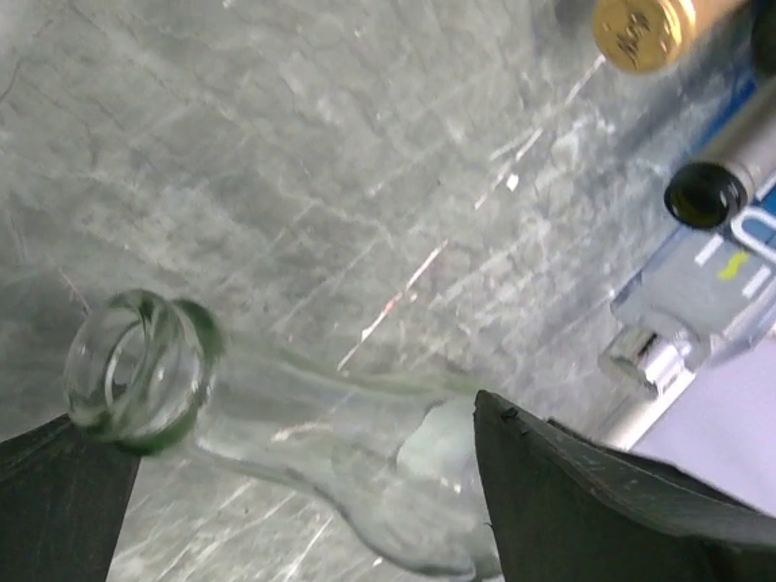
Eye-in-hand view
Along the gripper's pointing direction, the wine bottle seen at [645, 30] lies ahead of the fingertips by 0.08 m.
